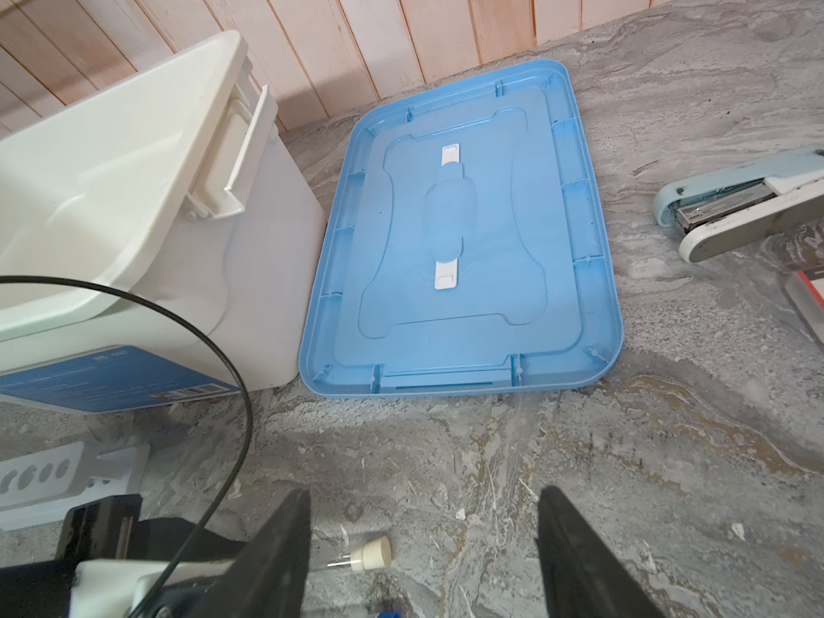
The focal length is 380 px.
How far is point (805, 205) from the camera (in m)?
0.23
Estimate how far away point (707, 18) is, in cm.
37.3
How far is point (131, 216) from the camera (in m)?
0.43
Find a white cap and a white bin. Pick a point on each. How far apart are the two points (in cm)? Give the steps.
White cap: pixel (371, 557), depth ~ 23.9 cm
White bin: pixel (84, 190), depth ~ 40.7 cm
Difference across the image ~ 42.0 cm
Depth difference = 40.7 - 23.9 = 16.8 cm
Straight-line distance = sqrt(difference across the image**2 + depth difference**2) = sqrt(42.0**2 + 16.8**2) = 45.2 cm
